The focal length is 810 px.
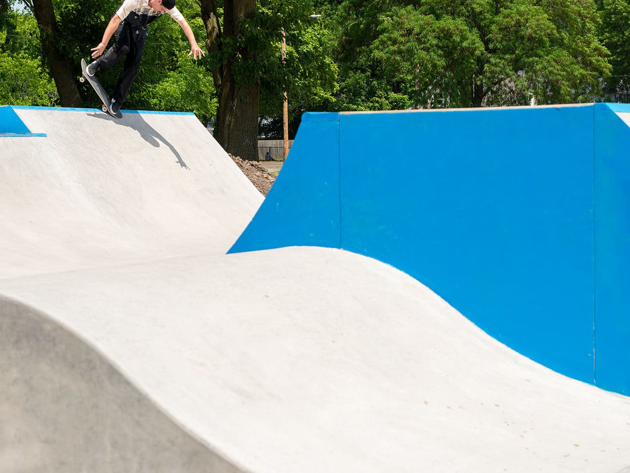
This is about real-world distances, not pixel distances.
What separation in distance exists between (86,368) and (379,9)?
1536 inches

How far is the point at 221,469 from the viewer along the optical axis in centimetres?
393

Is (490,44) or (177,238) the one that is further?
(490,44)

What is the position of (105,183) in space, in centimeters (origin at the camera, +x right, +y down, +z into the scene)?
(-300, -77, 1192)

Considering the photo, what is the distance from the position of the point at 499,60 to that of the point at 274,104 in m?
18.0

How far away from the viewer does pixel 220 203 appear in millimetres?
13154

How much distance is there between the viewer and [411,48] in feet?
124

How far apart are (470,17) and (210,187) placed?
29.5 meters

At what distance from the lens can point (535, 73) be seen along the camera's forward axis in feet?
124

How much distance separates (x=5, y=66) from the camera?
4524 cm

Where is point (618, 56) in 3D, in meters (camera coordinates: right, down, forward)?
(22.15, -13.13, 57.89)

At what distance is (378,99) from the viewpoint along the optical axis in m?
49.2

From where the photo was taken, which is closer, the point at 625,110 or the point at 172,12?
the point at 625,110

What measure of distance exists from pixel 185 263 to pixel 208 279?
1.76 feet

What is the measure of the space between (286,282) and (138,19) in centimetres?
635

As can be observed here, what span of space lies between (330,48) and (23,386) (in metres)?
41.0

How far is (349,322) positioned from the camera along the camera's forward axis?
19.1 feet

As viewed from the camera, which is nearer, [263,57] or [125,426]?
[125,426]

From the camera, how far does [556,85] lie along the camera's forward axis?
38.0 meters

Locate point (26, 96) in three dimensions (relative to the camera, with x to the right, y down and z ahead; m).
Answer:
(-16.27, -7.88, 47.03)

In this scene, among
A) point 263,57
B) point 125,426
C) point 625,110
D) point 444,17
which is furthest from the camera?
point 444,17

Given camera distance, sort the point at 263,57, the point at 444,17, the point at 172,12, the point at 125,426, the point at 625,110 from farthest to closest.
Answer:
the point at 444,17, the point at 263,57, the point at 172,12, the point at 625,110, the point at 125,426

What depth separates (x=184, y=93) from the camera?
50.1 metres
